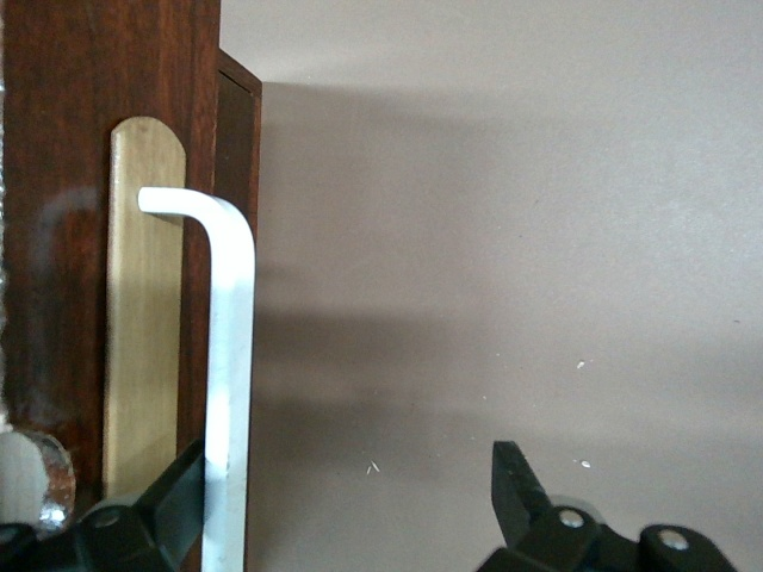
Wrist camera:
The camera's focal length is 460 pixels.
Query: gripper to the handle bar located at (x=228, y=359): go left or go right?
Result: The handle bar located at (x=228, y=359)? left.
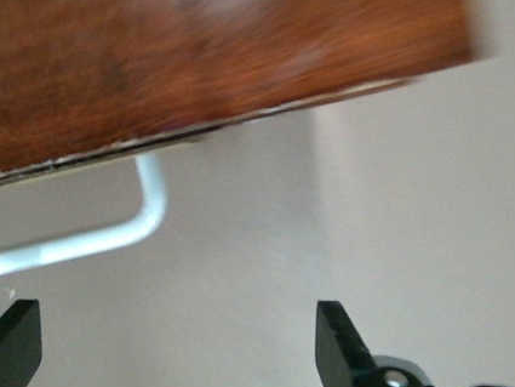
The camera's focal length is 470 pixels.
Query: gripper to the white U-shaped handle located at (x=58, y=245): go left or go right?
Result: The white U-shaped handle located at (x=58, y=245)? left.
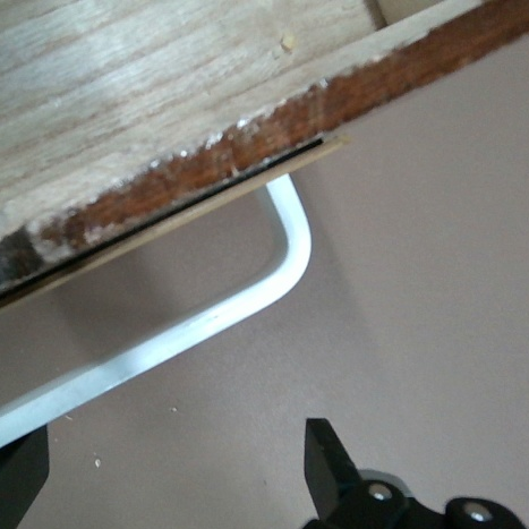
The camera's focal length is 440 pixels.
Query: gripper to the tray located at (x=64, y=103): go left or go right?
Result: The tray located at (x=64, y=103)? left.
